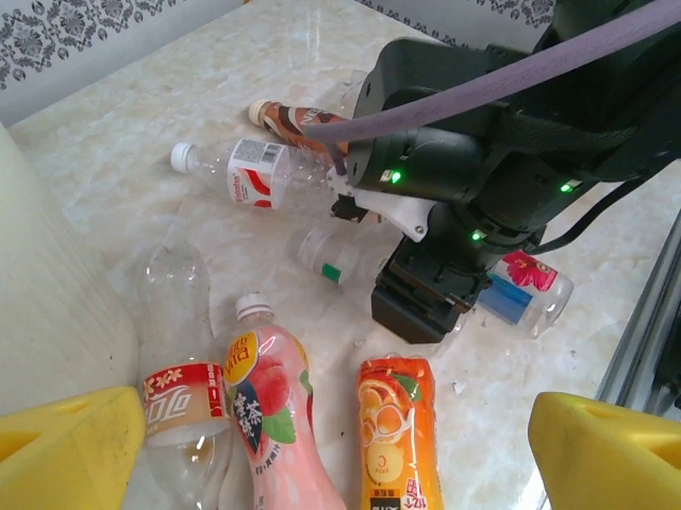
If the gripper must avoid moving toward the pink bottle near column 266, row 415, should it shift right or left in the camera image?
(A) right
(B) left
(A)
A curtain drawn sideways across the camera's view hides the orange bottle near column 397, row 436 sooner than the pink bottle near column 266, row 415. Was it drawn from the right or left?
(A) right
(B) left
(A)
